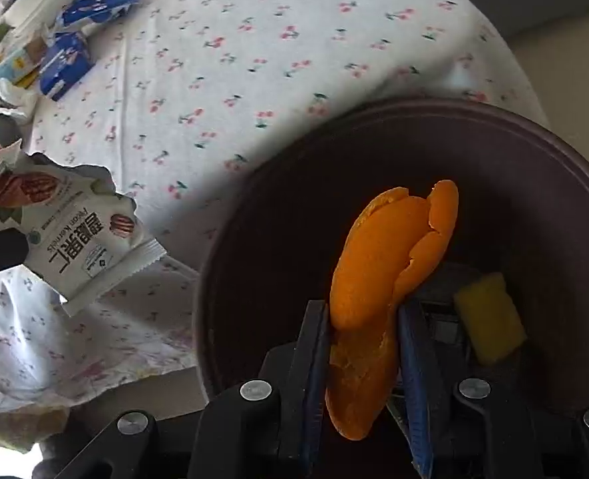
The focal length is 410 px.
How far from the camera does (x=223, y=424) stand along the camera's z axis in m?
0.073

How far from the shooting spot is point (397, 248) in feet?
0.369

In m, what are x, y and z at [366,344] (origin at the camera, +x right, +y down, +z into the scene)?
(0.019, 0.029, 0.110)

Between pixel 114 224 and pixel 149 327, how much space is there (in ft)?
0.577

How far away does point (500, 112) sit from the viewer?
20.8 centimetres

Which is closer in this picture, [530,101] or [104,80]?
[530,101]

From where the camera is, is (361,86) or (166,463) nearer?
(166,463)

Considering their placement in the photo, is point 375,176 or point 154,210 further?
point 375,176

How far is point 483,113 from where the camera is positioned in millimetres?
214

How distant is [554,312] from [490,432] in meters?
0.287

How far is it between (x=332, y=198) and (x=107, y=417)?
55.9 centimetres

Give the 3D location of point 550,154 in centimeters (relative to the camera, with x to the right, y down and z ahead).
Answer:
(14.3, -4.7, 19.5)

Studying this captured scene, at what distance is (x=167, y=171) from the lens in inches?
9.59

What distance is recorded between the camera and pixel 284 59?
0.812 feet

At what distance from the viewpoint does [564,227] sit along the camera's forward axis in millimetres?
220

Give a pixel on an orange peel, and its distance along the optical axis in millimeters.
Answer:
(395, 260), 112 millimeters

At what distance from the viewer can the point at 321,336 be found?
0.103 metres
